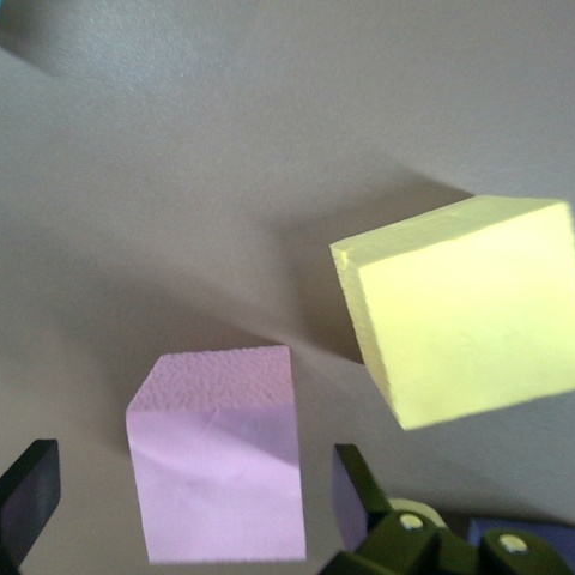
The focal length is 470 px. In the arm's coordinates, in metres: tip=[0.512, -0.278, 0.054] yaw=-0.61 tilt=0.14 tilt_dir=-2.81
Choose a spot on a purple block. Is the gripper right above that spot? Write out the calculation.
Purple block: pixel (212, 413)
Spot straight below the gripper: (196, 468)
Error right in the image ≈ 0.006 m
Error up in the image ≈ 0.023 m
Image right, in the arm's axes = (cos(yaw), sin(yaw)) = (cos(-0.61), sin(-0.61)) = (0.820, -0.573)
Image up, in the arm's axes = (-sin(yaw), cos(yaw)) = (0.573, 0.820)
Move = error right × image right + error up × image up = 0.006 × (0.820, -0.573) + 0.023 × (0.573, 0.820) = (0.018, 0.015) m
New position = tip + move = (0.512, -0.278) + (0.018, 0.015) = (0.530, -0.263) m
Length of the move = √(0.018² + 0.015²) = 0.023 m
Lined up (within 0.02 m)? 0.023 ≥ 0.02, so no
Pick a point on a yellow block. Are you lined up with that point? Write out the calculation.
Yellow block: pixel (465, 292)
Spot straight below the gripper: (196, 468)
Error right in the image ≈ 0.085 m
Error up in the image ≈ 0.065 m
Image right, in the arm's axes = (cos(yaw), sin(yaw)) = (cos(-0.61), sin(-0.61)) = (0.820, -0.573)
Image up, in the arm's axes = (-sin(yaw), cos(yaw)) = (0.573, 0.820)
Move = error right × image right + error up × image up = 0.085 × (0.820, -0.573) + 0.065 × (0.573, 0.820) = (0.107, 0.005) m
New position = tip + move = (0.512, -0.278) + (0.107, 0.005) = (0.619, -0.273) m
Length of the move = √(0.107² + 0.005²) = 0.107 m
Lined up (within 0.02 m)? 0.107 ≥ 0.02, so no
